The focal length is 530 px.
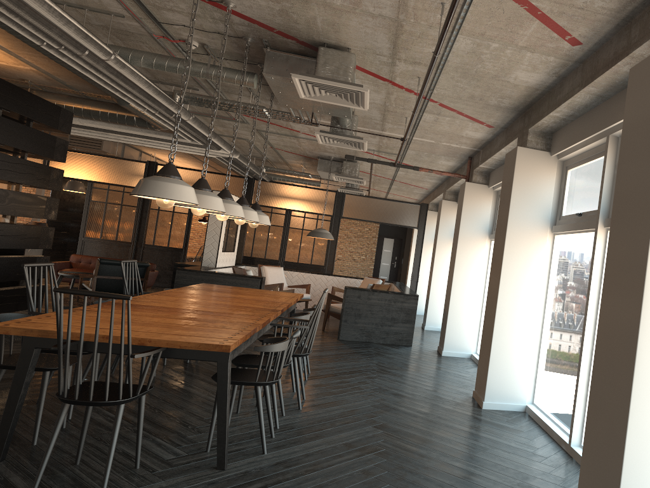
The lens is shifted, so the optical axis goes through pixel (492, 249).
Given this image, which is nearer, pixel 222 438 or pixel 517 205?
pixel 222 438

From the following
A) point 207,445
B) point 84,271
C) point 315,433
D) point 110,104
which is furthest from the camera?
point 84,271

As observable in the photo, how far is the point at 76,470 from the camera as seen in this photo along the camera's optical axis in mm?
2921

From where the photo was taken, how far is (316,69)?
4400 mm

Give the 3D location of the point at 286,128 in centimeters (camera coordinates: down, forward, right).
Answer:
(-182, 794, -310)

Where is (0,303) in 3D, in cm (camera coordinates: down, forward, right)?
(63, 615, -572)

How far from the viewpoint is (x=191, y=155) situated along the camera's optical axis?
12036 millimetres

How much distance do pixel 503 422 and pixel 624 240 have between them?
2.67m

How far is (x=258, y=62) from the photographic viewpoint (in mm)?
5154

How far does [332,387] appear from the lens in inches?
211

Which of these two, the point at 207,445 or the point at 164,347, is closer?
the point at 164,347

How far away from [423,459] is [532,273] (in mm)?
2269

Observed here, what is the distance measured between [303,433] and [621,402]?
8.20ft

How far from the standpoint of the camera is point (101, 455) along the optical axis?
3.14 m

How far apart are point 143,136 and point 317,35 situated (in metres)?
5.46

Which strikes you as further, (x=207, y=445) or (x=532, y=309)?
(x=532, y=309)

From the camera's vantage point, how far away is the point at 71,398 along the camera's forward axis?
2.70 metres

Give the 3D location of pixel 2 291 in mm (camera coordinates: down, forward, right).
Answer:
(496, 6144, -5703)

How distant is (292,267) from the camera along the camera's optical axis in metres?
13.0

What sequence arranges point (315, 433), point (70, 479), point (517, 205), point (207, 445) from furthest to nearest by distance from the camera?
point (517, 205), point (315, 433), point (207, 445), point (70, 479)

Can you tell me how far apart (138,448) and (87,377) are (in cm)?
220

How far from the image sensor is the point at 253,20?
4174mm

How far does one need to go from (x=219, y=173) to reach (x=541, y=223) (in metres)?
9.11
